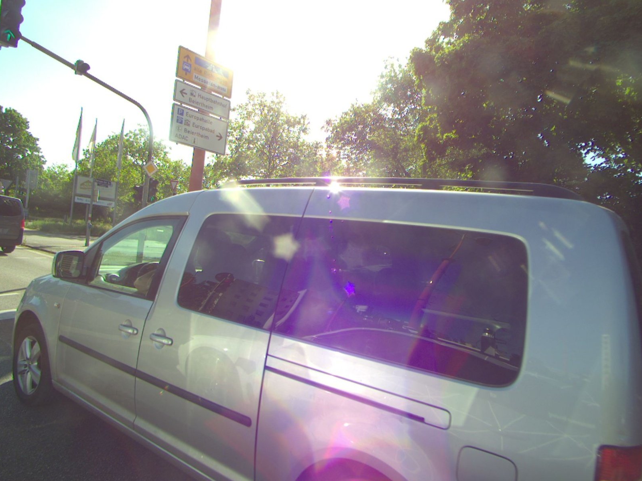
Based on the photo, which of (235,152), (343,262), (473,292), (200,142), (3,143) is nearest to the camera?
(473,292)

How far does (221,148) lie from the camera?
13.8m

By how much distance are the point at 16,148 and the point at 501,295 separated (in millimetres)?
68088

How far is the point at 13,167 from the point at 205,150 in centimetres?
6413

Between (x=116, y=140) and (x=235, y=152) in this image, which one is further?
(x=116, y=140)

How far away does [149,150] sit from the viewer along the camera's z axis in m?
39.3

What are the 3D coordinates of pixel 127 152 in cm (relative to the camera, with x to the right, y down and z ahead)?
(-1864, -821, 3905)

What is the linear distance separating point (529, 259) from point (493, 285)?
0.48ft

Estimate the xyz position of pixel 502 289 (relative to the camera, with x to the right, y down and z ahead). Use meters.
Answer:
(0.64, 0.16, 1.36)

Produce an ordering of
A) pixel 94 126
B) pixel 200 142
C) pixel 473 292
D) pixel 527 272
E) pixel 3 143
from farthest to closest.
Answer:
pixel 3 143, pixel 94 126, pixel 200 142, pixel 473 292, pixel 527 272

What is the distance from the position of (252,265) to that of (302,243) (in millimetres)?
513

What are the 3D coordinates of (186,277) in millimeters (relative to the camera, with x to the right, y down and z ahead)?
(-1054, 282, 3125)

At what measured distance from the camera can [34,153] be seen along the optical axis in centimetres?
5843

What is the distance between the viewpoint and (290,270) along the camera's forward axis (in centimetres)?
193

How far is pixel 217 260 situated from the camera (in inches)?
83.6

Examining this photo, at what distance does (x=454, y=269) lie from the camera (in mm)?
1469

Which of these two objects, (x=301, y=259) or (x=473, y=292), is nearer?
(x=473, y=292)

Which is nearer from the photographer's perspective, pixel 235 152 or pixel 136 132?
pixel 235 152

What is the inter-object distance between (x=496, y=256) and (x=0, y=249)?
18193mm

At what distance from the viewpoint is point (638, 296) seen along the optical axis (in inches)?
42.5

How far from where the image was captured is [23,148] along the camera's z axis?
55384mm

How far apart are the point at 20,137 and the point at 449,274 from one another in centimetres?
6943

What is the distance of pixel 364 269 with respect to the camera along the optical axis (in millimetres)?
1755
